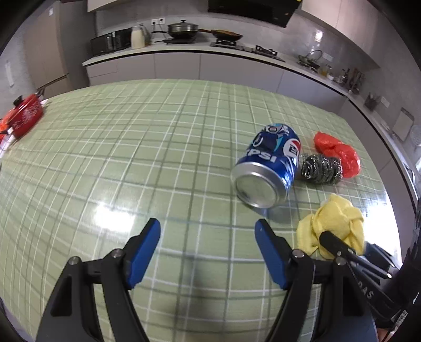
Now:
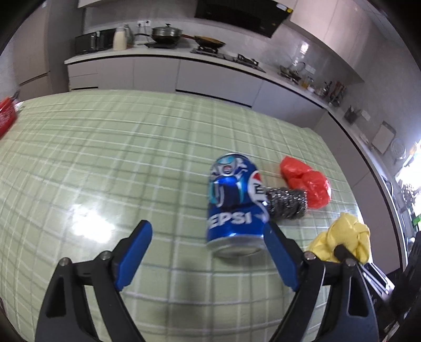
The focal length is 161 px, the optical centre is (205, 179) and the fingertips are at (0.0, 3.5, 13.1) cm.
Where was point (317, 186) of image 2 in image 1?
[348, 156]
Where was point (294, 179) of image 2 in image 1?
[328, 150]
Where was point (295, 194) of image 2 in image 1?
[331, 160]
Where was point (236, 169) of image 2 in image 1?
[280, 131]
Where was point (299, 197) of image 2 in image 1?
[335, 162]
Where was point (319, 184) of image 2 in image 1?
[350, 155]
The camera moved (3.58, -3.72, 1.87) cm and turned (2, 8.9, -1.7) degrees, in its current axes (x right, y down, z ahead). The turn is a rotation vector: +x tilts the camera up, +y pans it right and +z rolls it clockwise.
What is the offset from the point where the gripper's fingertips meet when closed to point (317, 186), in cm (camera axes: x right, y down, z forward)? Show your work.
In image 1: (348, 156)
Lens distortion: too large to triangulate
Depth ≈ 21.3 cm
Right of the camera ≈ 18.0 cm
Down from the camera ≈ 1.0 cm
Offset = (right, down, depth) - fingertips = (18.0, 1.0, 21.3) - (0.0, 3.5, 13.1) = (18.0, -2.5, 8.2) cm
Would the fingertips close on that exact spot? no
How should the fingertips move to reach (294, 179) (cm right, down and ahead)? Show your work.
In image 1: (328, 150)
Lens distortion: too large to triangulate
Depth ≈ 22.5 cm
Right of the camera ≈ 14.0 cm
Down from the camera ≈ -0.1 cm
Offset = (right, down, depth) - fingertips = (14.0, -0.1, 22.5) - (0.0, 3.5, 13.1) = (14.0, -3.6, 9.4) cm
Would the fingertips close on that exact spot? no
